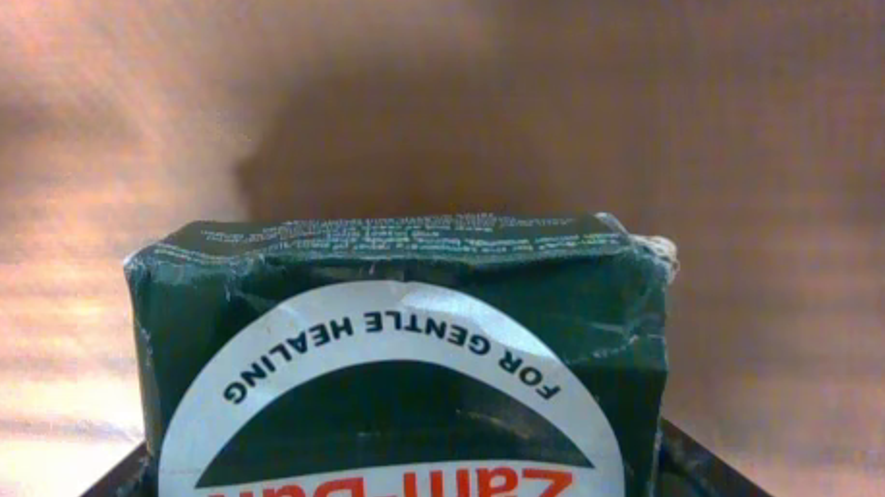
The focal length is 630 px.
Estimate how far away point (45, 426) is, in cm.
11.6
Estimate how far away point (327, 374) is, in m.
0.071
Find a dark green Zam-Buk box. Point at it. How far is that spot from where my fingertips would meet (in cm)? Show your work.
Where the fingertips would meet: pixel (379, 469), depth ≈ 9.5 cm
Dark green Zam-Buk box: pixel (406, 366), depth ≈ 7.1 cm
Ahead = object depth - fingertip depth = 7.1 - 9.5 = -2.4 cm
Right of the fingertips ≈ 0.3 cm
Down from the fingertips ≈ -2.0 cm
Straight-line distance = sqrt(ahead^2 + right^2 + down^2) = sqrt((-2.4)^2 + 0.3^2 + (-2.0)^2) = 3.1 cm
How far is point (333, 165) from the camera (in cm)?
11.0
